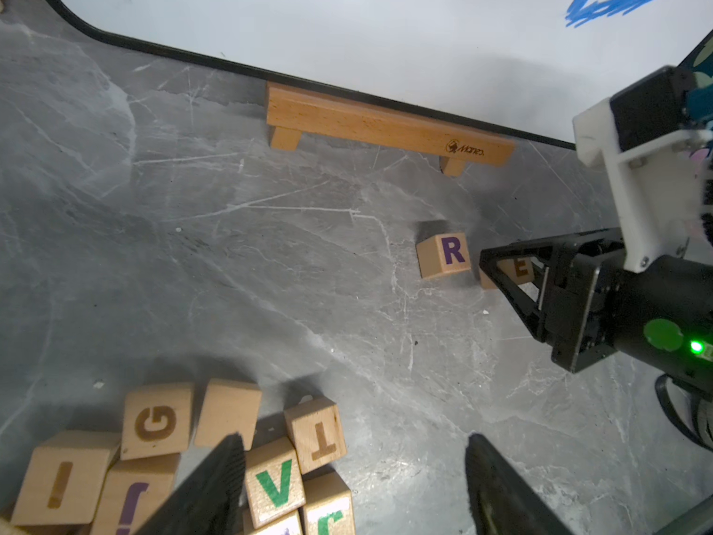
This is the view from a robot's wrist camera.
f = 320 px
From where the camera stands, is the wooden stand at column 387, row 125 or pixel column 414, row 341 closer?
the wooden stand at column 387, row 125

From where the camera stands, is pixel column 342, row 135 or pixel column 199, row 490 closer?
pixel column 199, row 490

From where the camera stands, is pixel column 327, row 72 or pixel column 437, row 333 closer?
pixel column 327, row 72

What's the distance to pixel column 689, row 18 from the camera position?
22.0 cm

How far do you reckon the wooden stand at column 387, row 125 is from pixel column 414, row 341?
15.5 cm

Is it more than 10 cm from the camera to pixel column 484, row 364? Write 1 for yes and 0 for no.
1

